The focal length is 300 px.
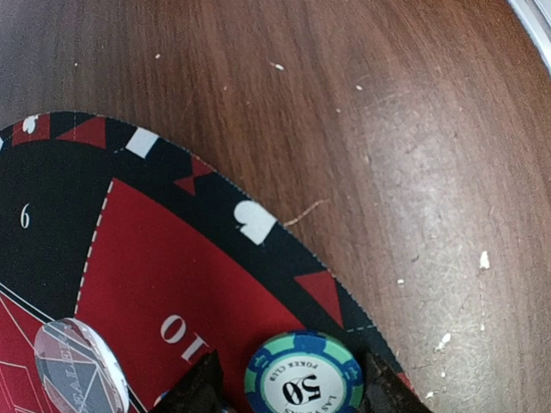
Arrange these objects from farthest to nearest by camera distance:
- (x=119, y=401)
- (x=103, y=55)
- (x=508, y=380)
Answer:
(x=103, y=55), (x=119, y=401), (x=508, y=380)

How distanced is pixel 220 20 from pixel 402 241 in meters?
0.12

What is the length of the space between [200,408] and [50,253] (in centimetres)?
10.7

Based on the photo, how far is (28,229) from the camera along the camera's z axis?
125 millimetres

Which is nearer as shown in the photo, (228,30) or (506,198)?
(506,198)

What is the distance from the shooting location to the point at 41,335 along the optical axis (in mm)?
113

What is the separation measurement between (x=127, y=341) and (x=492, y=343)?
14.7 centimetres

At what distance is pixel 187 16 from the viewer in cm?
11.9

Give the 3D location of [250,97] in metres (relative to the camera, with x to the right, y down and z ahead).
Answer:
(-0.009, -0.041, 0.109)

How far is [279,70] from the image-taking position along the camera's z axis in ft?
0.35

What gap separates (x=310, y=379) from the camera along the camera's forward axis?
0.09 meters

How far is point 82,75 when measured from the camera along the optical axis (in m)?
0.13

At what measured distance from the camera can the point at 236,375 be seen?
9.9 centimetres

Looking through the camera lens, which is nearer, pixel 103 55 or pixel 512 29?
pixel 512 29

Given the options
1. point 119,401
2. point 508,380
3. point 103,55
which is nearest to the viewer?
point 508,380

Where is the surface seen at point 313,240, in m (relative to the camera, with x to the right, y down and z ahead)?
(0.013, 0.011, 0.100)

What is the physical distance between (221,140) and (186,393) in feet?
0.28

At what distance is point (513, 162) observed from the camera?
88 millimetres

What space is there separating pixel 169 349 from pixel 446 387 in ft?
0.36

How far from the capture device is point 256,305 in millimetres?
100

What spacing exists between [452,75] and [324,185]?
0.07m

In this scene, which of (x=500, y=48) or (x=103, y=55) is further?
(x=103, y=55)

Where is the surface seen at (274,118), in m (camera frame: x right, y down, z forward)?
(-0.001, -0.032, 0.106)
